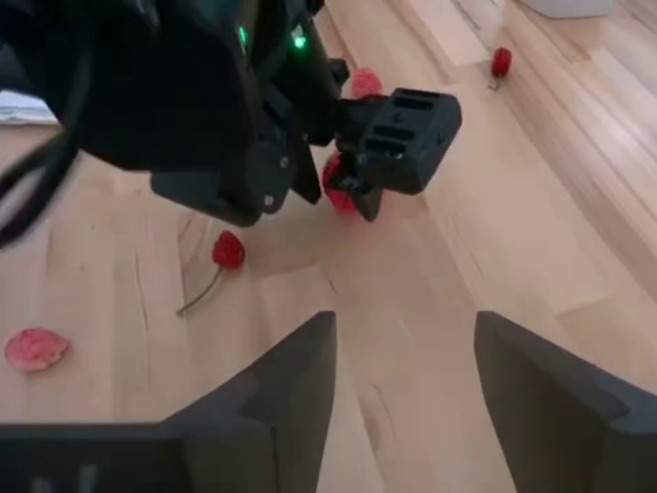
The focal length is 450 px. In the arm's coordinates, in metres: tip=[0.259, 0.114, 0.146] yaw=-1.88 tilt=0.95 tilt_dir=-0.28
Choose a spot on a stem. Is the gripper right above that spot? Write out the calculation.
Stem: pixel (189, 306)
Spot straight below the gripper: (400, 448)
Gap right in the picture ≈ -0.139 m
Gap up in the picture ≈ 0.087 m
Picture right, in the arm's axes = (cos(yaw), sin(yaw)) = (cos(-1.88), sin(-1.88)) = (-0.304, -0.953)
Picture up, in the arm's axes = (-sin(yaw), cos(yaw)) = (0.953, -0.304)
Move = gap right * picture right + gap up * picture up = -0.139 * (-0.304, -0.953) + 0.087 * (0.953, -0.304) = (0.125, 0.106) m
Goal = tip + move = (0.259, 0.114) + (0.125, 0.106) = (0.384, 0.220) m
Distance to move = sqrt(0.125^2 + 0.106^2) = 0.164 m
Lined up (within 0.02 m)? 0.164 >= 0.02, so no
